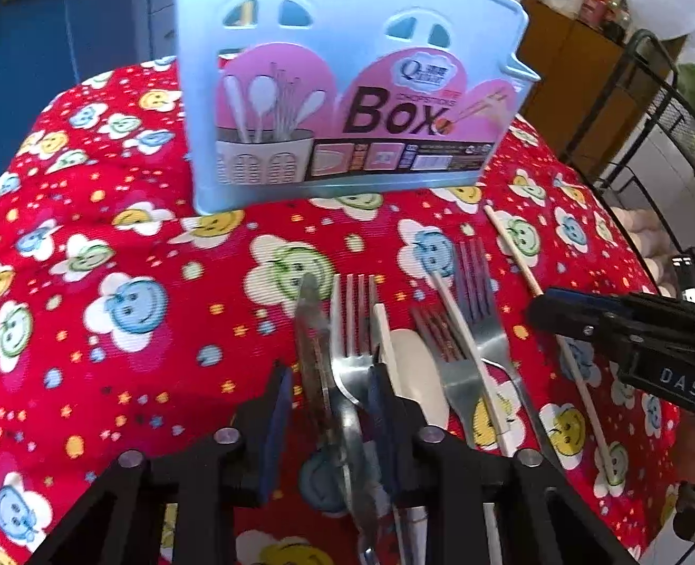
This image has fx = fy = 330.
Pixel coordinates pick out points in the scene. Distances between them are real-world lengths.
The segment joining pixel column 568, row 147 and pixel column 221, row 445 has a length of 0.568 m.
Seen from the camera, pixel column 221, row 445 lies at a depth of 0.071 m.
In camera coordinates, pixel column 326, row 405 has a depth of 0.121 m.
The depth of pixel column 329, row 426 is 0.117 m.
